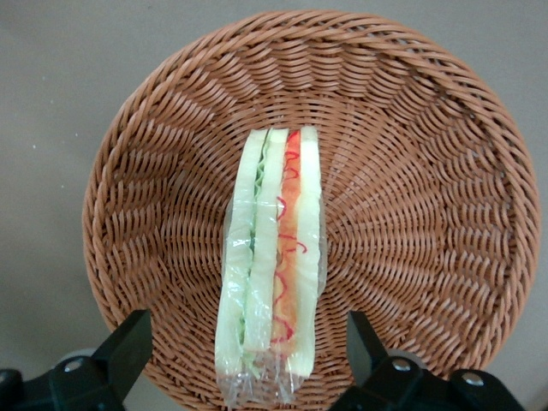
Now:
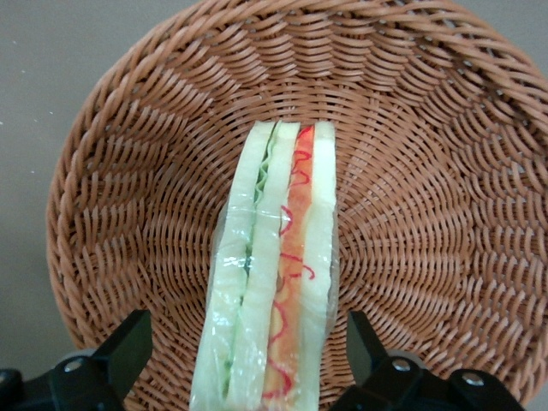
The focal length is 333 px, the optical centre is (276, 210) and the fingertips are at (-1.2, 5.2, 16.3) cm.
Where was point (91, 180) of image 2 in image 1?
[117, 188]
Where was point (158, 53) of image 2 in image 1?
[169, 81]
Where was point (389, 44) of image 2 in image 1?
[355, 59]
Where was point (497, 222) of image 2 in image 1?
[462, 200]
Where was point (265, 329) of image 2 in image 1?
[270, 291]
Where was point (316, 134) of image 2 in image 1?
[302, 137]
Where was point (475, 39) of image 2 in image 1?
[423, 53]
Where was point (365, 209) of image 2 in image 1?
[349, 197]
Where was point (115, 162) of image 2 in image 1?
[136, 172]
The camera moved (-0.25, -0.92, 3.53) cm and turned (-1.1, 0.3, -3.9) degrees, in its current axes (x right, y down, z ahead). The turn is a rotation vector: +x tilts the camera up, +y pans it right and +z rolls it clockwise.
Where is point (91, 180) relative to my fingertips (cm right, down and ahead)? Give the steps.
Same point in image 1: (117, 188)
Lens distortion: small
With the camera's turn undone = (117, 188) rotated by (1.1, -0.3, 3.9) degrees = (117, 171)
Shift in x = 117 − 91 = 26 px
Pixels from centre = 117 − 276 = -159 px
Depth = (focal length × move right − pixels from centre × move ahead) ÷ shift = (333 × (-0.25) − (-159) × 3.53) ÷ 26 = (-83.25 − (-561.27)) ÷ 26 = 478.02 ÷ 26 = 18.4 cm
Right of the camera = (x − centre x) × depth ÷ focal length = (91 − 276) × 18.4 ÷ 333 = -10.2 cm
Down from the camera = (y − centre y) × depth ÷ focal length = (180 − 210) × 18.4 ÷ 333 = -1.7 cm
Offset = (right, down, depth) − fingertips = (-10.2, -1.7, 18.4) − (-1.2, 5.2, 16.3) = (-9.0, -6.9, 2.1) cm
Between the fingers? no
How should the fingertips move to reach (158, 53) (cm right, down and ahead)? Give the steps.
Same point in image 1: (169, 81)
Lens distortion: small
With the camera's turn undone = (169, 81) rotated by (1.1, -0.3, 3.9) degrees = (176, 66)
Shift in x = 176 − 158 = 18 px
Pixels from centre = 176 − 276 = -100 px
Depth = (focal length × move right − pixels from centre × move ahead) ÷ shift = (333 × (-0.25) − (-100) × 3.53) ÷ 18 = (-83.25 − (-353)) ÷ 18 = 269.75 ÷ 18 = 15.0 cm
Right of the camera = (x − centre x) × depth ÷ focal length = (158 − 276) × 15.0 ÷ 333 = -5.3 cm
Down from the camera = (y − centre y) × depth ÷ focal length = (53 − 210) × 15.0 ÷ 333 = -7.1 cm
Offset = (right, down, depth) − fingertips = (-5.3, -7.1, 15.0) − (-1.2, 5.2, 16.3) = (-4.1, -12.3, -1.3) cm
Between the fingers? no
